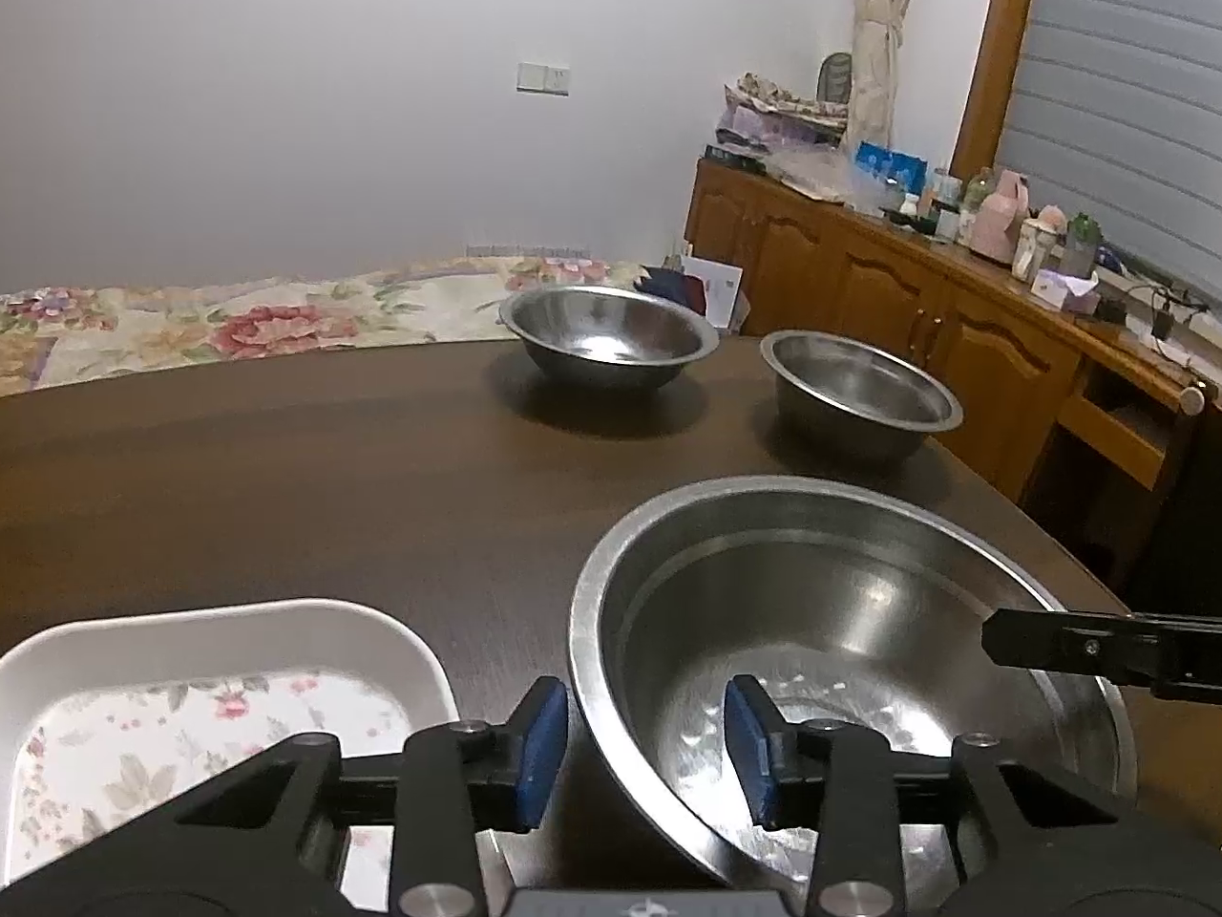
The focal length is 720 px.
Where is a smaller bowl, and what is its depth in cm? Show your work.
Pixel: (872, 429)
Edges: (765, 361), (935, 434)
Size in pixels = sqrt((935 - 765)^2 + (434 - 361)^2) = 185 px
Physical size ≈ 10.5 cm
Distance from the camera = focal length * physical size / size in pixels = 720 * 10.5 / 185 = 40.9 cm
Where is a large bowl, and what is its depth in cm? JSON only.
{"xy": [834, 592], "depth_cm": 24.8}
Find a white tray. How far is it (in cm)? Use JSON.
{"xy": [102, 717], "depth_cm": 15.9}
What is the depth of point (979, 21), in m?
1.526
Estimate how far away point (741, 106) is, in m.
2.017
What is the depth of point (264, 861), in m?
0.062
